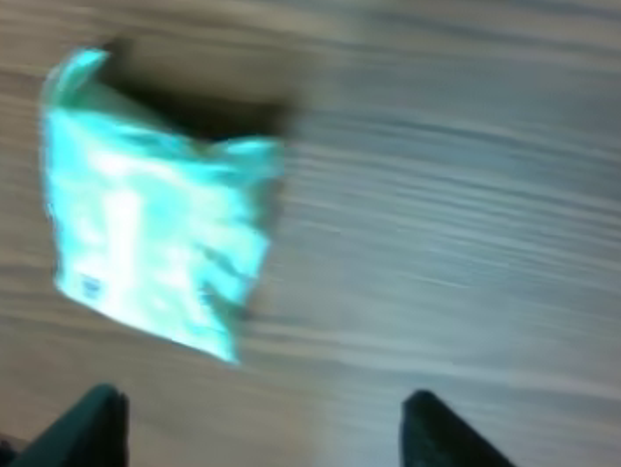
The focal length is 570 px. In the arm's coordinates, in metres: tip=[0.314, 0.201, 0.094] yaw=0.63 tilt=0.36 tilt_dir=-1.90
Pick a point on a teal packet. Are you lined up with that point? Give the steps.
Teal packet: at (157, 193)
Spot straight below the gripper: (377, 137)
Offset right in the image ≈ -0.063 m
Offset up in the image ≈ -0.017 m
Image right, in the arm's axes = (cos(yaw), sin(yaw)) = (cos(0.63), sin(0.63)) = (0.808, 0.589)
Image up, in the arm's axes = (-sin(yaw), cos(yaw)) = (-0.589, 0.808)
Move = offset right · image right + offset up · image up = -0.063 · (0.808, 0.589) + (-0.017) · (-0.589, 0.808) = (-0.041, -0.051) m
Target = tip + move = (0.314, 0.201) + (-0.041, -0.051) = (0.273, 0.150) m
Distance to move = √((-0.041)² + (-0.051)²) = 0.065 m
Lined up (within 0.02 m)? 0.065 ≥ 0.02, so no
